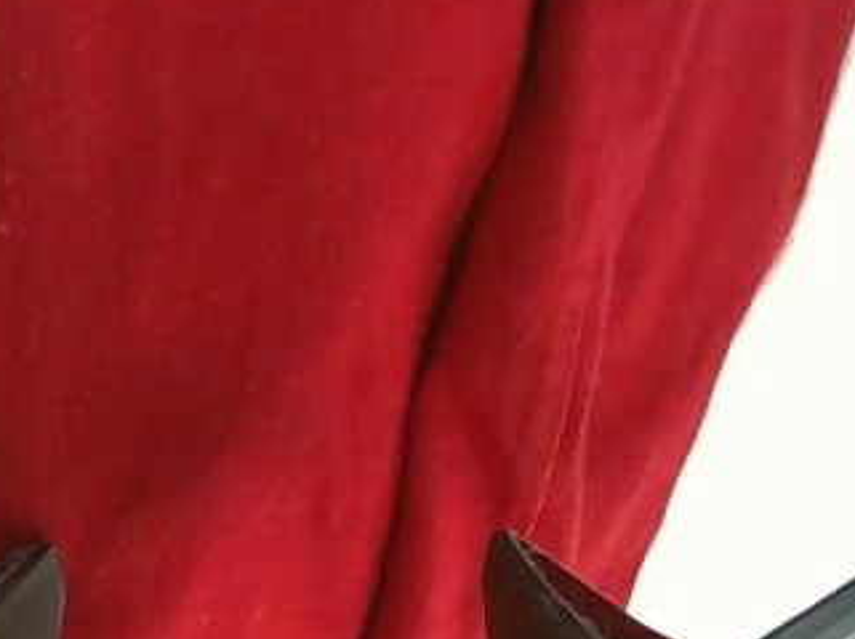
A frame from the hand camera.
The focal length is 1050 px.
Operator: depth from camera for the red cloth at (217, 206)
A rough figure will do. Tell me briefly.
Robot: 15 centimeters from the camera.
Operator: am I lined up on the red cloth at (217, 206) to within 2 centimeters
True or false?
Robot: False.
